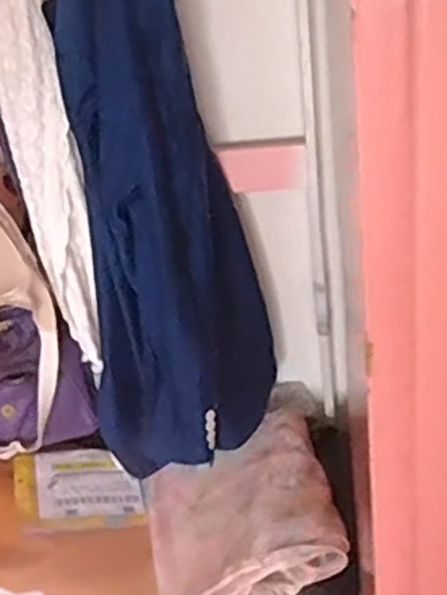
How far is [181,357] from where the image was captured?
101.6cm

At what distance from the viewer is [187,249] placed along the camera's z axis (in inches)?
39.46

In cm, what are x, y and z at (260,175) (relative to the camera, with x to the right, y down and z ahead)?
(4.9, -16.3, 106.8)

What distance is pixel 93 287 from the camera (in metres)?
1.017

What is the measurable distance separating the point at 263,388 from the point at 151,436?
188mm

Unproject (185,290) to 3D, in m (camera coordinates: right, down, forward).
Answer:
(-0.048, -0.009, 1.002)

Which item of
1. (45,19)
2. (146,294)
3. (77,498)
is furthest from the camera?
(77,498)

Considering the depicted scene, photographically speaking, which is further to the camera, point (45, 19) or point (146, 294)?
point (146, 294)

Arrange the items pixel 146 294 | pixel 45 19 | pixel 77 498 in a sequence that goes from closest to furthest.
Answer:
pixel 45 19 < pixel 146 294 < pixel 77 498

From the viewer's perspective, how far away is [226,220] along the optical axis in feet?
3.576

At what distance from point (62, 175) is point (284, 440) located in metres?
0.459

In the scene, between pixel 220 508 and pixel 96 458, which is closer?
pixel 220 508

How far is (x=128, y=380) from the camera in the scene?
1034 mm

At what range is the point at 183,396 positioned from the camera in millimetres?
1027

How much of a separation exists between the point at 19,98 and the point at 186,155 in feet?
0.695

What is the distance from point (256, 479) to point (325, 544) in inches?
4.43

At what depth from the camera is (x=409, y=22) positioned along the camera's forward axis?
1.396 ft

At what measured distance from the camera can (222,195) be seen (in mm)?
1078

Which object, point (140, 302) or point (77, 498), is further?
point (77, 498)

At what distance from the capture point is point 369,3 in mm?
432

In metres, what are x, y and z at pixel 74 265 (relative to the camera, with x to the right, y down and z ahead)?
(-0.189, -0.040, 1.009)

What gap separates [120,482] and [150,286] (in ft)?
1.076

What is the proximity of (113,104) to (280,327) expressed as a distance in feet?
1.377
